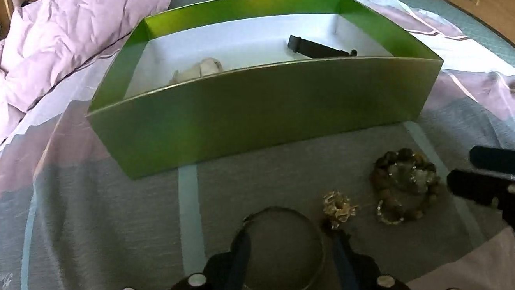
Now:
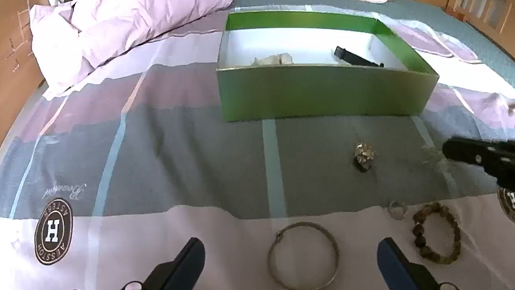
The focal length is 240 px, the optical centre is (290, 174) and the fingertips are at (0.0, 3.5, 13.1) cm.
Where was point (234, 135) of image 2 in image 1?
[140, 201]
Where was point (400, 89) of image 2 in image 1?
[385, 85]
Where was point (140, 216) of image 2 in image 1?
out of view
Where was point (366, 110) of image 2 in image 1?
[338, 125]
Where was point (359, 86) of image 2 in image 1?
[324, 89]
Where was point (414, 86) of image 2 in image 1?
[405, 78]
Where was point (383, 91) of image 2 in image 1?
[361, 92]
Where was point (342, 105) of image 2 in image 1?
[300, 124]
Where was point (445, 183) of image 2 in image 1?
[463, 225]
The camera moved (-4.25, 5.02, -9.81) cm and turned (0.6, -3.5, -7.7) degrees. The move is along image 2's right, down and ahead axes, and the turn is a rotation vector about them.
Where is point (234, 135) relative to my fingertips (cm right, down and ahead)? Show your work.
In image 1: (140, 201)
Lens distortion: too large to triangulate
Estimated depth ≈ 25.8 cm
Right of the camera ≈ -6.2 cm
Down from the camera ≈ -4.3 cm
Offset = (right, down, depth) − fingertips = (-6.2, -4.3, 25.8) − (0.0, 3.5, 13.1) = (-6.2, -7.8, 12.7) cm
Is that point where the fingertips would close? no
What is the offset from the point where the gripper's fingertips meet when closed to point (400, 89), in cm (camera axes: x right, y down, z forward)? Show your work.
In image 1: (385, 85)
Lens distortion: too large to triangulate
Estimated depth ≈ 25.9 cm
Right of the camera ≈ 13.5 cm
Down from the camera ≈ -10.4 cm
Offset = (right, down, depth) − fingertips = (13.5, -10.4, 25.9) − (0.0, 3.5, 13.1) = (13.5, -13.9, 12.8) cm
Is that point where the fingertips would close? no
